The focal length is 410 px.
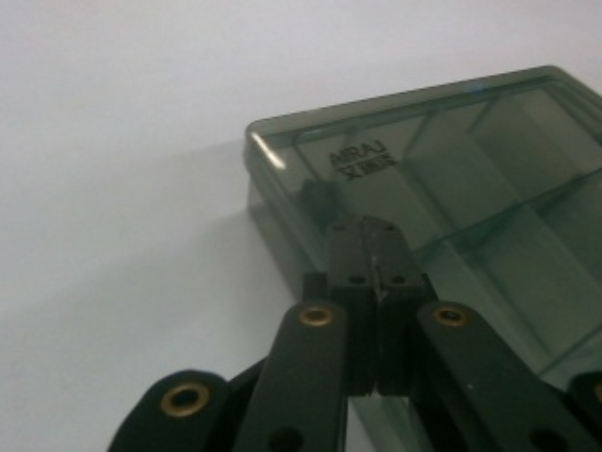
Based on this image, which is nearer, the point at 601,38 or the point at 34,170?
the point at 34,170

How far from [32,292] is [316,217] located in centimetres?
10.7

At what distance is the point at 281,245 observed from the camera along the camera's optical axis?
0.181 m

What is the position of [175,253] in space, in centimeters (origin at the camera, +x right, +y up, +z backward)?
(-5.1, -1.1, -17.0)

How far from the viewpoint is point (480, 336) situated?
65mm

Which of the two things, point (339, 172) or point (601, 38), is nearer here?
point (339, 172)

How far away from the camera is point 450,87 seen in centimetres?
19.8

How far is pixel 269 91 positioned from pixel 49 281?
0.147 meters

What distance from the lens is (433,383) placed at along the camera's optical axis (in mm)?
64

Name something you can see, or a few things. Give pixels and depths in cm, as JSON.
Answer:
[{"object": "embossed lettering", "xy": [364, 159], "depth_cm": 16.1}]

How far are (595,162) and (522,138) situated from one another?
39 millimetres

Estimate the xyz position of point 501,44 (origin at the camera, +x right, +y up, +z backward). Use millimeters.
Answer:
(165, 149, -326)

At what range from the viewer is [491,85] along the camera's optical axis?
20.8cm

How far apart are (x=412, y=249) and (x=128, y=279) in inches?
4.22

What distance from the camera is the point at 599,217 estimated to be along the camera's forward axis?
17.2cm

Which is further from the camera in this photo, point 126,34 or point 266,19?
point 266,19

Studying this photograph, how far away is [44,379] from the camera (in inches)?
5.40

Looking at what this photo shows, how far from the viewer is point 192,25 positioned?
251 millimetres
